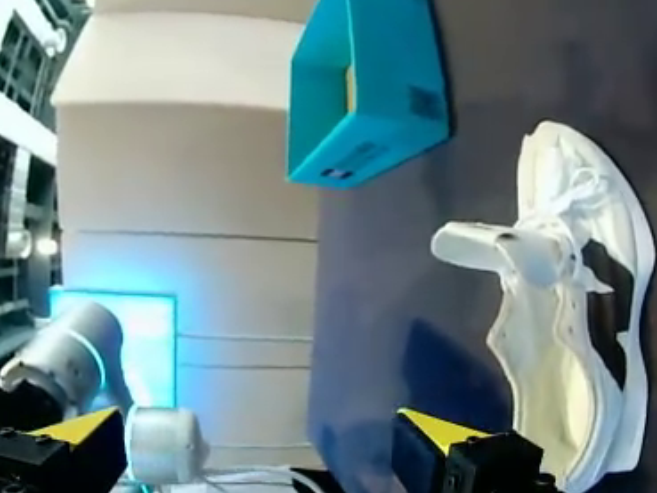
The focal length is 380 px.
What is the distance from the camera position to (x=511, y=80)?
14.02 inches

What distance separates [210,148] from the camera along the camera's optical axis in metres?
1.704

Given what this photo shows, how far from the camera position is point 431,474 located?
8.1 cm

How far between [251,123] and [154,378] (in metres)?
1.332

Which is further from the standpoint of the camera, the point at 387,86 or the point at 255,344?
the point at 255,344

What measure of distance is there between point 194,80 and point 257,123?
0.372 meters

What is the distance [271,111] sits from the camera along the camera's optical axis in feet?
5.532

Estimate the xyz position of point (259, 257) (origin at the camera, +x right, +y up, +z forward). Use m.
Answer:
(-0.375, -0.057, 2.012)

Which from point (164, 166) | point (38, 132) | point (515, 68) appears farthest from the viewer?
point (38, 132)

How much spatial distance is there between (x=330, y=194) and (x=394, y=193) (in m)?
0.331

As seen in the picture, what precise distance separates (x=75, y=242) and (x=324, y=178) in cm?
167.0

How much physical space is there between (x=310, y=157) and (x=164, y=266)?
5.003ft

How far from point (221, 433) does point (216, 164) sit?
1.430 meters

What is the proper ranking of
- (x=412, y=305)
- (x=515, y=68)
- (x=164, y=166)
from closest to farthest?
(x=515, y=68) → (x=412, y=305) → (x=164, y=166)

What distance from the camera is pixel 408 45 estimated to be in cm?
46.3

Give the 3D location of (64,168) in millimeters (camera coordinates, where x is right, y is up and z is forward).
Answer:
(-1302, 434, 1531)

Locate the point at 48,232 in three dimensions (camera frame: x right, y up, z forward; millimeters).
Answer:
(-5289, 393, 5749)

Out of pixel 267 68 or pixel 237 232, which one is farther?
pixel 237 232

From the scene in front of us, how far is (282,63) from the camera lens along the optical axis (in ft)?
5.909

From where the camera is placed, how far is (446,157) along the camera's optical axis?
0.488 metres

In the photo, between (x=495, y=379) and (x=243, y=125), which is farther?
(x=243, y=125)

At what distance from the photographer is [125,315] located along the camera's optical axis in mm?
1542

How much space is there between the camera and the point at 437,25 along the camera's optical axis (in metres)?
0.479
